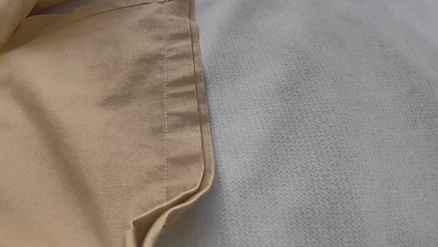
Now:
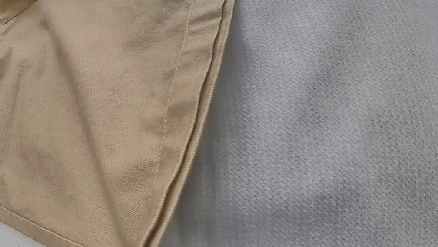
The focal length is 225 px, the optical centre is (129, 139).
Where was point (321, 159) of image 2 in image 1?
out of view
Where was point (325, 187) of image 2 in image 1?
out of view
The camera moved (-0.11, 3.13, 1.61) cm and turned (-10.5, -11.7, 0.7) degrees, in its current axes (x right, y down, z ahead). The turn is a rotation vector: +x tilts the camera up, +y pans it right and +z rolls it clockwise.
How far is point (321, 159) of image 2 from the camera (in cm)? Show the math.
Match in image 1: out of view, so can't triangulate
Depth ≈ 7.4 cm
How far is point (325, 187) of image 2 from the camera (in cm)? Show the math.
Match in image 1: out of view, so can't triangulate
Depth ≈ 7.1 cm
